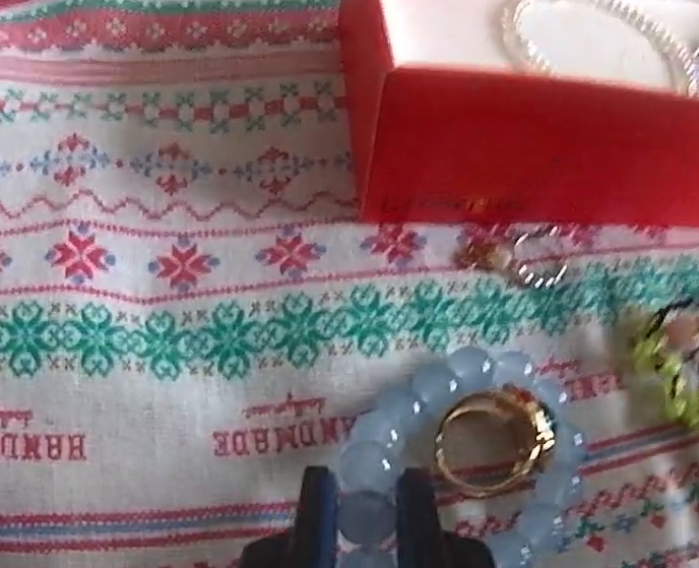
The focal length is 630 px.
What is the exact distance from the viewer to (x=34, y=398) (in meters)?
0.129

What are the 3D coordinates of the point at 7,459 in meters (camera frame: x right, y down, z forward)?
(-0.077, 0.038, 0.121)

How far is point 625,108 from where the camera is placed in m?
0.137

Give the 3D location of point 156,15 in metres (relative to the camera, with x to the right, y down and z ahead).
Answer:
(-0.070, -0.098, 0.205)

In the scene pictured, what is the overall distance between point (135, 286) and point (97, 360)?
0.082ft

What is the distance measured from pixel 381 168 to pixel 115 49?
0.110m

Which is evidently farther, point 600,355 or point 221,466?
point 600,355

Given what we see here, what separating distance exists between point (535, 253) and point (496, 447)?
60 mm

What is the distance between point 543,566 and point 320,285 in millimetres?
89

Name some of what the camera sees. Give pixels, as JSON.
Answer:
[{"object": "pale blue bead bracelet", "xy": [470, 368]}]

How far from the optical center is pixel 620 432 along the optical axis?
0.151 metres

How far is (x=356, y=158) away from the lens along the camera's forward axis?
0.176 metres

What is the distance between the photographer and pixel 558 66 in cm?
16.7

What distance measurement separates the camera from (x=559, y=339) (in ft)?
0.533

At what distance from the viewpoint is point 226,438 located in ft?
0.455

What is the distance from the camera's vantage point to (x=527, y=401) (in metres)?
0.143

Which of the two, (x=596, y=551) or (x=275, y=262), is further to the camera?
(x=275, y=262)

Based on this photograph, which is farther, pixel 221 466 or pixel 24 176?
pixel 24 176
